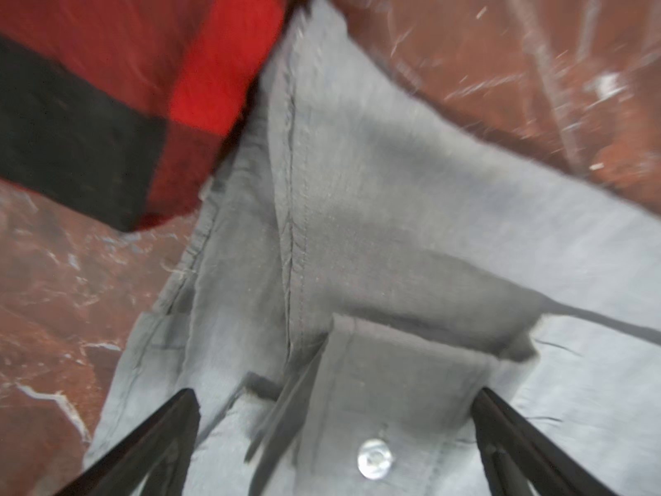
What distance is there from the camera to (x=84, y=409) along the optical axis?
0.131 m

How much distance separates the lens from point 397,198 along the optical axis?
0.116 meters

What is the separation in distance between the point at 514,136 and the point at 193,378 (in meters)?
0.173

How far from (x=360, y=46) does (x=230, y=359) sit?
0.445 feet

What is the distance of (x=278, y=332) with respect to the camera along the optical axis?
0.409 ft

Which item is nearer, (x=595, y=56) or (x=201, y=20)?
(x=201, y=20)

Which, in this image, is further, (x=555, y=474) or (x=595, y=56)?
(x=595, y=56)

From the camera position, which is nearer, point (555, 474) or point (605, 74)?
point (555, 474)

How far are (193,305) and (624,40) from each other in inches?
8.53

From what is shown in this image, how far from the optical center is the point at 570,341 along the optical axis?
0.127 m

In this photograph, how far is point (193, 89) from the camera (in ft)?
0.225

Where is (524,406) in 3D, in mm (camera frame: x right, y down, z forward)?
(92, 70, 130)

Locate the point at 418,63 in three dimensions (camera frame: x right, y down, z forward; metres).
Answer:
(0.037, -0.072, 0.116)

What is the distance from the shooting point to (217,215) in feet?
0.392

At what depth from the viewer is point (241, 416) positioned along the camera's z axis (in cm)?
12.4

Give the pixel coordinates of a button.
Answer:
(375, 458)

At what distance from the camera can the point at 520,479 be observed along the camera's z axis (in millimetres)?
77

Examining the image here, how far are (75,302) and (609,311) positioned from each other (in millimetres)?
241
